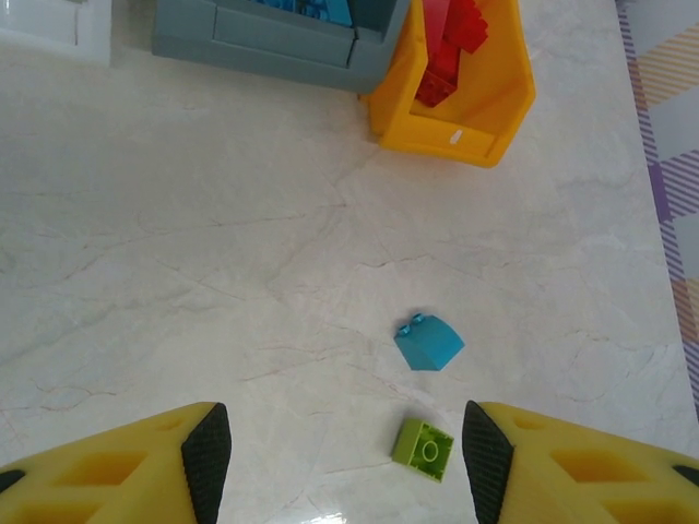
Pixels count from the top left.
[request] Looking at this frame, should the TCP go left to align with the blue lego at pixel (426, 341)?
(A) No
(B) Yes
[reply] A
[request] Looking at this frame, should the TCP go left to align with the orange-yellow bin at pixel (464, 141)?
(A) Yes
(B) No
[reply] B
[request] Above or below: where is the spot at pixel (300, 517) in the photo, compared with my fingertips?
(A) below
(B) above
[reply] A
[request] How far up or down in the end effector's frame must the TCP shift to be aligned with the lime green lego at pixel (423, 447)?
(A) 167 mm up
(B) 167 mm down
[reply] B
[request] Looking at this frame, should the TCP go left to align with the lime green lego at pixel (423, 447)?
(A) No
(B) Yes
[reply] A
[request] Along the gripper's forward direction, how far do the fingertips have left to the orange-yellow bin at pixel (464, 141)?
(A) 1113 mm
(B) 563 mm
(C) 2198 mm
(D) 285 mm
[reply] D
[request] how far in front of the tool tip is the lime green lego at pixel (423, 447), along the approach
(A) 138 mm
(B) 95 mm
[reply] A
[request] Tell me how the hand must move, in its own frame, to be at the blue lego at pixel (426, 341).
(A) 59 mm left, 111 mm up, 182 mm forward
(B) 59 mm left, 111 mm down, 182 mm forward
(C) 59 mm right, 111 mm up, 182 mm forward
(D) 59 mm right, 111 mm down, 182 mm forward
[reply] D
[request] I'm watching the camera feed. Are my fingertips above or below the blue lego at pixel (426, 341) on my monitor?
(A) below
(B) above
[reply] A
